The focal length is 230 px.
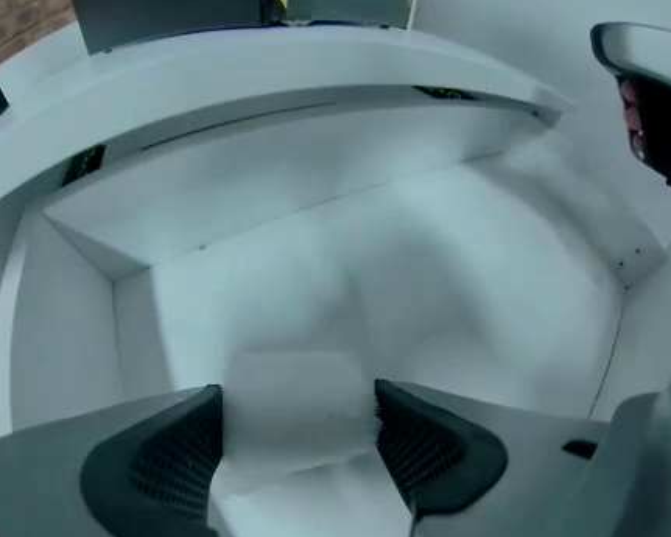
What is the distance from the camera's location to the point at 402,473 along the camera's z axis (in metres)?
0.069

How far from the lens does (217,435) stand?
0.240 feet

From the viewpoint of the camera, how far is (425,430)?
0.062 m

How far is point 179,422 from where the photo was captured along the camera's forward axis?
52mm

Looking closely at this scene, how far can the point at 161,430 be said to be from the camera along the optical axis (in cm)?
4.4

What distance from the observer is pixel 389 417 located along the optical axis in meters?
0.081

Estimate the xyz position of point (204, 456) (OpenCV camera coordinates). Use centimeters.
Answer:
(-4.4, 6.9, 6.3)

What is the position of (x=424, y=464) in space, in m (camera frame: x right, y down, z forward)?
(0.030, 0.060, 0.060)

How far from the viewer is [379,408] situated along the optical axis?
8.6cm

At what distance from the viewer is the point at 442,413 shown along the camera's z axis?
0.063 metres

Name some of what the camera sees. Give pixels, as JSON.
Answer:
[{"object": "small white block", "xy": [295, 394]}]
